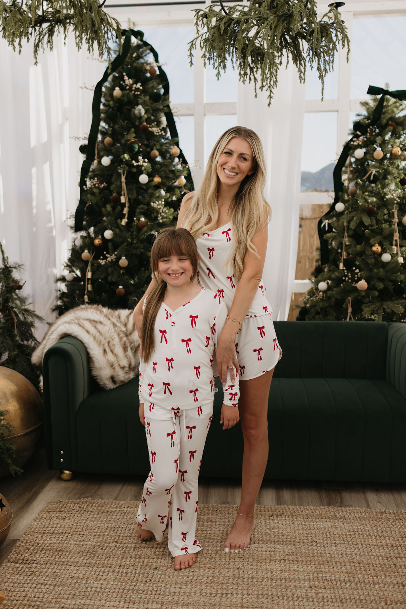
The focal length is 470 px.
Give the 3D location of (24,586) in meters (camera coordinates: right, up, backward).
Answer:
(-0.63, -0.99, -1.66)

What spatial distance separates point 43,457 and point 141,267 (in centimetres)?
142

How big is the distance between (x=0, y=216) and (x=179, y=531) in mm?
2712

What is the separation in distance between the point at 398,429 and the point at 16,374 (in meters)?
1.93

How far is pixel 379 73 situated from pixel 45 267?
314 centimetres

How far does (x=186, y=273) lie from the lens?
1.61 metres

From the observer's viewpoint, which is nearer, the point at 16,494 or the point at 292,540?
the point at 292,540

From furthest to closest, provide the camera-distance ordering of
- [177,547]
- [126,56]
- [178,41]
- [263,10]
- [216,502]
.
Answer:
[178,41], [126,56], [216,502], [177,547], [263,10]

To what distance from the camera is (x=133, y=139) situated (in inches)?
126

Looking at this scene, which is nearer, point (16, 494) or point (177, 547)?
point (177, 547)

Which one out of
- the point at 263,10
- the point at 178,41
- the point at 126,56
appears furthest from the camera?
the point at 178,41

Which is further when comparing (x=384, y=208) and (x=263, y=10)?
(x=384, y=208)

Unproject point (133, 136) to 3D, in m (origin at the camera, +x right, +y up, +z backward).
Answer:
(-0.47, 1.14, -3.21)

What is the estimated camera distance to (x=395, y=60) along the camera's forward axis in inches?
151

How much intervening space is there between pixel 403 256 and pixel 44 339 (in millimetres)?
2394

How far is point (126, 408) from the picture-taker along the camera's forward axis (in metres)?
2.28

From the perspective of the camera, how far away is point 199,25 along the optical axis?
335cm

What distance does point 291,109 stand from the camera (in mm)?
3674

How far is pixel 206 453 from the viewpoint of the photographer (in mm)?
2254

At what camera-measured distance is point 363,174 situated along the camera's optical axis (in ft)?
10.9

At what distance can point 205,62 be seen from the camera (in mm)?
1912

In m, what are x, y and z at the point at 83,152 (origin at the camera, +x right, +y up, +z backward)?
(-0.86, 1.10, -3.40)

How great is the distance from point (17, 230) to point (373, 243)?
260cm
